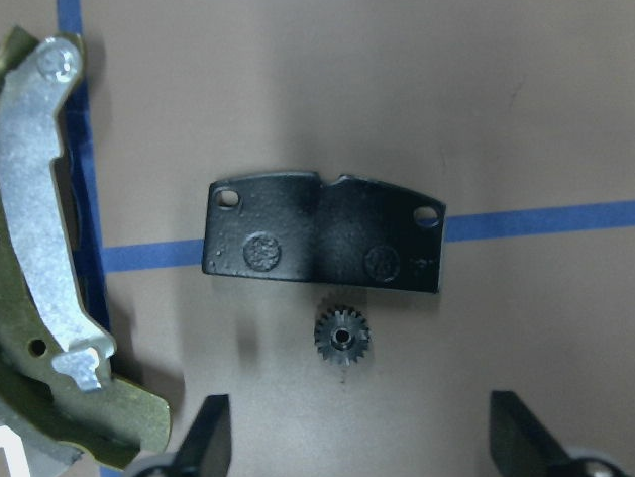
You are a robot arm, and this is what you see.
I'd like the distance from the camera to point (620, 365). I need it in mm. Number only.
186

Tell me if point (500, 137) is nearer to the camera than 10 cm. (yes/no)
No.

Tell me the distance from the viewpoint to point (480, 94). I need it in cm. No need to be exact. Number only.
18

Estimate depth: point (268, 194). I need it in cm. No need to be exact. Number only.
17

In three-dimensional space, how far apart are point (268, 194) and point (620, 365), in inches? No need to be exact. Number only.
6

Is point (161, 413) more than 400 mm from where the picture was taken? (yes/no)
No.

